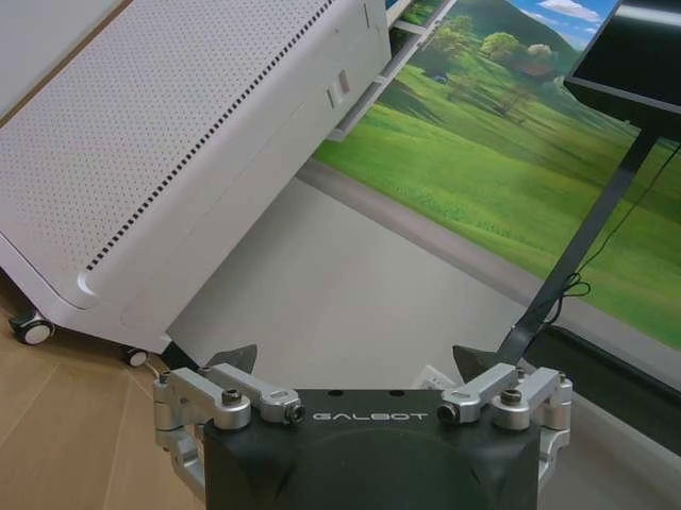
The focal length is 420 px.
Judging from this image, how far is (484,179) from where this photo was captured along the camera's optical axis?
118.5cm

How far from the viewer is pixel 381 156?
1.295 metres

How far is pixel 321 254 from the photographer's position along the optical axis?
1215 mm

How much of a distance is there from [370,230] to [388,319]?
269 mm

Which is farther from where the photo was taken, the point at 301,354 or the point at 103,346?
the point at 301,354

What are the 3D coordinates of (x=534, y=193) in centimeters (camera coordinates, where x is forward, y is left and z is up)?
(113.3, -54.4, 17.9)

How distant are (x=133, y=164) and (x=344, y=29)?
548 mm

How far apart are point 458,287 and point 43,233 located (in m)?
0.945

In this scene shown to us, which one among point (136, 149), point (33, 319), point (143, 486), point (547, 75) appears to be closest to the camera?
point (143, 486)

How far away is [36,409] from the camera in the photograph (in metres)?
0.596

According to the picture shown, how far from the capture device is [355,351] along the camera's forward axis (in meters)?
1.088

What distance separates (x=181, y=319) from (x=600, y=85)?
4.089ft

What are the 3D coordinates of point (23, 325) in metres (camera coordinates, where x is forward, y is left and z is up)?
(0.721, 0.544, -0.116)

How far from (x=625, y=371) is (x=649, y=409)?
0.113 m

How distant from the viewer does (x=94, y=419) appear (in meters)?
0.679

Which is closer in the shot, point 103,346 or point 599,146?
point 103,346

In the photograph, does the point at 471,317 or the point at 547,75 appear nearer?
the point at 471,317

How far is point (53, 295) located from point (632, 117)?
1266 mm

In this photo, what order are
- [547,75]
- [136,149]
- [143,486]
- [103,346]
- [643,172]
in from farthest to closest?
1. [547,75]
2. [643,172]
3. [103,346]
4. [136,149]
5. [143,486]

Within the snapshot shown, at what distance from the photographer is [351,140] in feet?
4.409

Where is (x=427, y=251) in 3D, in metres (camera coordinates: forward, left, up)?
(1.144, -0.251, 0.021)

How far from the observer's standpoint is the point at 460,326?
104.8 centimetres

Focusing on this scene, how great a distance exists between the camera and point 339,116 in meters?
1.099
